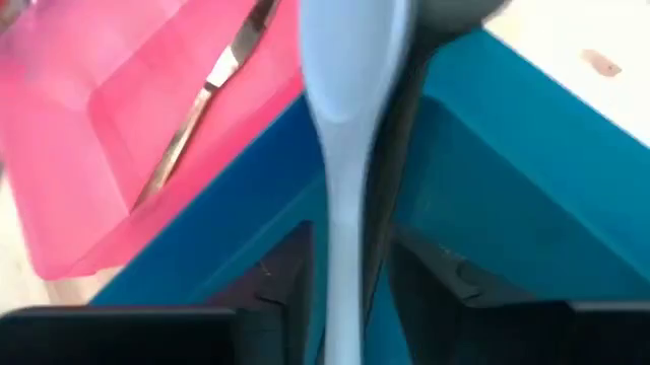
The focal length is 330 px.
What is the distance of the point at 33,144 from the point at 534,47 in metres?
0.314

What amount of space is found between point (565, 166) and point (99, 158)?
0.302 metres

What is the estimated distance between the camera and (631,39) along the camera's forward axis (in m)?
0.164

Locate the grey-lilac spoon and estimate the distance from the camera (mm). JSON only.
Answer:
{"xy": [343, 152], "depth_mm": 124}

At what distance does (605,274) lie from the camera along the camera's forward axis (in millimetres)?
148

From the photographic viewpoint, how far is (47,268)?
175mm

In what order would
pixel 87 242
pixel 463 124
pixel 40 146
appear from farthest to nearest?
1. pixel 40 146
2. pixel 87 242
3. pixel 463 124

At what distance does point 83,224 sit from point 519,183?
0.836 ft

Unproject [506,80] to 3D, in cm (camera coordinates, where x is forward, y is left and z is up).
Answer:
(13.5, -7.5, 4.1)

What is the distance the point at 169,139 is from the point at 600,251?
26.8 centimetres

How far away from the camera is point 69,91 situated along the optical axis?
10.62 inches

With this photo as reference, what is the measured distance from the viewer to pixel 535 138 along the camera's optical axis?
5.73 inches

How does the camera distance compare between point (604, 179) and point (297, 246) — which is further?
point (604, 179)

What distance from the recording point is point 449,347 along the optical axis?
65mm

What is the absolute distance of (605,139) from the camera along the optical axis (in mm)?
112

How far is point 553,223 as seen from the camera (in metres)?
0.157

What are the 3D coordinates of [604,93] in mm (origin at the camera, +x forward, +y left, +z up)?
(163, -141, 43)

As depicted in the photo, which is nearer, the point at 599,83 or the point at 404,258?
the point at 404,258
